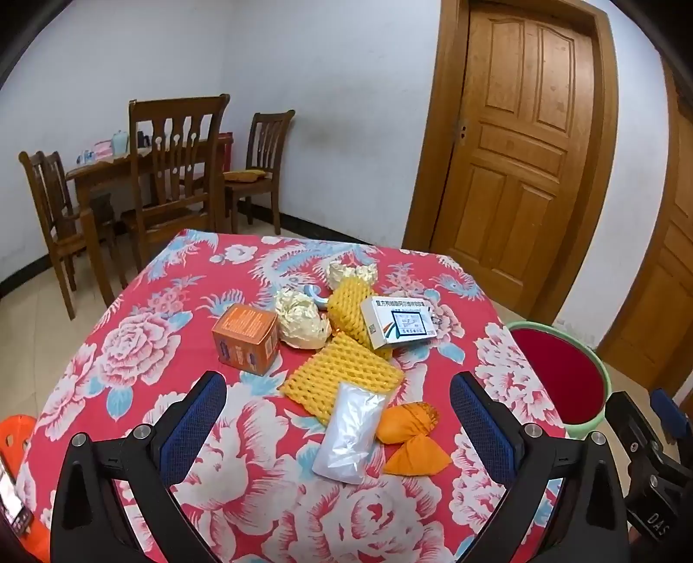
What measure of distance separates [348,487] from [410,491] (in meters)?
0.048

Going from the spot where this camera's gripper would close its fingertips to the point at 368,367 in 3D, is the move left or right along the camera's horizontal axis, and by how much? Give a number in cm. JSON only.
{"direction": "right", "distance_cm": 2.5}

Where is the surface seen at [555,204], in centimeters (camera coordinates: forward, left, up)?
(104.7, -117.8, 50.7)

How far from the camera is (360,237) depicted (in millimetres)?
1683

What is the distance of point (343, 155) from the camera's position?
149.2 centimetres

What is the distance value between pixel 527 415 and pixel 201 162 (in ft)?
4.198

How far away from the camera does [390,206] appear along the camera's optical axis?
1.471m

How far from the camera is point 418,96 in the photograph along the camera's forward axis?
1.070 metres

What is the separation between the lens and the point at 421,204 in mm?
1343

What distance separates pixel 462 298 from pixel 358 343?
0.783ft

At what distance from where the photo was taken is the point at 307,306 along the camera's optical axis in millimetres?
274

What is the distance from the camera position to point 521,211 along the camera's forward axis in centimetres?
120.9

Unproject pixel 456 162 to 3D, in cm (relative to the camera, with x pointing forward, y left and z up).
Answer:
(135.3, -69.5, 80.9)

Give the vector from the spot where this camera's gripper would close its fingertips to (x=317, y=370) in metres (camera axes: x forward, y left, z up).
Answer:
(0.098, 0.020, -0.030)

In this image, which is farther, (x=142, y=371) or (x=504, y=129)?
(x=504, y=129)

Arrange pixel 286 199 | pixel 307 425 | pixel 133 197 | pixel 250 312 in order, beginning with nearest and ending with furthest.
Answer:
pixel 307 425 < pixel 250 312 < pixel 133 197 < pixel 286 199

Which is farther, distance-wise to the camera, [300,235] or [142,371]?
[300,235]

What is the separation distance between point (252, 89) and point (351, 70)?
97.4cm

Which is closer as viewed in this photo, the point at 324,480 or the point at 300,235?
the point at 324,480

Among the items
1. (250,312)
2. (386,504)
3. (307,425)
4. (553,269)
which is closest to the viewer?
(386,504)

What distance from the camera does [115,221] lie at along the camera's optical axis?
1.652 m

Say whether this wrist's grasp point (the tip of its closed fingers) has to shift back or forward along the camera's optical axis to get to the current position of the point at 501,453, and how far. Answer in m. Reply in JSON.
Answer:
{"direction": "back", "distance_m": 0.071}

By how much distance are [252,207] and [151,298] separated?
2.004 m

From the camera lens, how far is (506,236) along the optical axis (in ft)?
4.354

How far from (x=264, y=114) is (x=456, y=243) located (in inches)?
64.33

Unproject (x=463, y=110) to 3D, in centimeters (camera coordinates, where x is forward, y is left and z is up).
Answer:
(117.3, -72.5, 110.3)

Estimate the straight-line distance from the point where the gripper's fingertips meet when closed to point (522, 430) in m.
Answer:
0.090
